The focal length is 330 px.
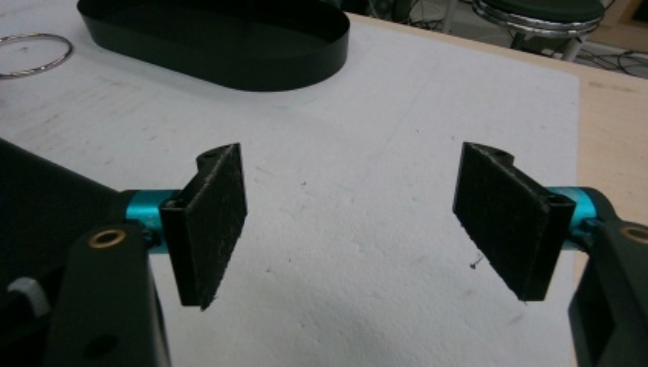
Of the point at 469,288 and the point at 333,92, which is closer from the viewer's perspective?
the point at 469,288

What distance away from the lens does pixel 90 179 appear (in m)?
0.193

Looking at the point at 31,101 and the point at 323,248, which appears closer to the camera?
the point at 323,248

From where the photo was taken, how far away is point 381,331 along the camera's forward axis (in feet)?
0.480

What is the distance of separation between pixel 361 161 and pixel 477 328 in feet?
0.388

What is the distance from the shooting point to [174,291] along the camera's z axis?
0.514ft

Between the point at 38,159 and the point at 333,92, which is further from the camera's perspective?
the point at 333,92

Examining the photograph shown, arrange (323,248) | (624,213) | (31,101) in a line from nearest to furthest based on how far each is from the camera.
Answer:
1. (323,248)
2. (624,213)
3. (31,101)

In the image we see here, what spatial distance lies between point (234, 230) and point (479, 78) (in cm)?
29.4

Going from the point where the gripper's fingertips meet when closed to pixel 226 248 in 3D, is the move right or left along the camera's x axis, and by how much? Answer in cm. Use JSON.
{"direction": "left", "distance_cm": 3.6}

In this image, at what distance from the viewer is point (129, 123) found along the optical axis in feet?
0.812

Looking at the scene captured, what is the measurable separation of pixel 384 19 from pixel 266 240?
5.477 ft

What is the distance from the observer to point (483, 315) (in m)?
0.152

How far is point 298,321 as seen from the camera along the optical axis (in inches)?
5.84

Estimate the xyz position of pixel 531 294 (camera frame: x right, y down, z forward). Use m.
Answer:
(0.051, 0.027, 0.081)

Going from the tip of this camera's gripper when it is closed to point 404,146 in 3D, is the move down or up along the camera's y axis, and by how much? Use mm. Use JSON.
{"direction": "up", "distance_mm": 33}

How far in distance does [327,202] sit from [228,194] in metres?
0.106

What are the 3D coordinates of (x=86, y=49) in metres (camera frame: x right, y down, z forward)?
(-0.239, -0.134, 0.331)

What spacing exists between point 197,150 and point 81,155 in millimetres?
77

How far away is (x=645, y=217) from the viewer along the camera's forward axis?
20.1 cm

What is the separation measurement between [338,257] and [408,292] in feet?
0.125

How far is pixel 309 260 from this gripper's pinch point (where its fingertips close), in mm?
69

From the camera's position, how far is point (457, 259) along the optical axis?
0.567ft

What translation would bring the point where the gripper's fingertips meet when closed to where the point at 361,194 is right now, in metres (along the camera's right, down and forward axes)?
(0.014, 0.001, 0.090)

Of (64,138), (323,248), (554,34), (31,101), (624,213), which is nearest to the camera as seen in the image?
(323,248)

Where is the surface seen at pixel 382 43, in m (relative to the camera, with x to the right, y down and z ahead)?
(0.064, -0.151, 0.358)

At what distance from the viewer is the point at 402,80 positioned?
30.3 cm
